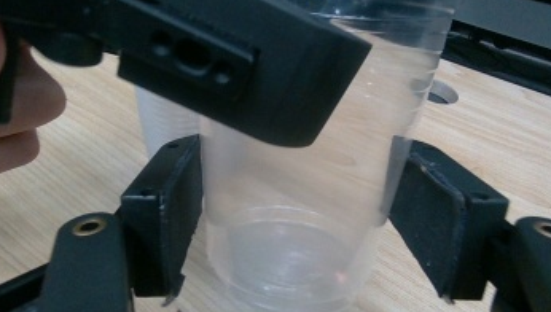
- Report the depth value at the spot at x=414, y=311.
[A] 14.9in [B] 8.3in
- B
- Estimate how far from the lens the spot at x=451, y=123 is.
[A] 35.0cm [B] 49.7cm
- A
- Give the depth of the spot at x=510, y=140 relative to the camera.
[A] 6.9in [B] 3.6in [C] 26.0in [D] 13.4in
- D
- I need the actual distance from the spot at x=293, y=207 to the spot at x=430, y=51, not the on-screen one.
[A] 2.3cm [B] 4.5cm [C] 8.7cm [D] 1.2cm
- B
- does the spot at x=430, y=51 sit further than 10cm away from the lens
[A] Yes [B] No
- B
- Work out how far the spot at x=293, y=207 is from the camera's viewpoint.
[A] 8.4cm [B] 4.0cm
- A
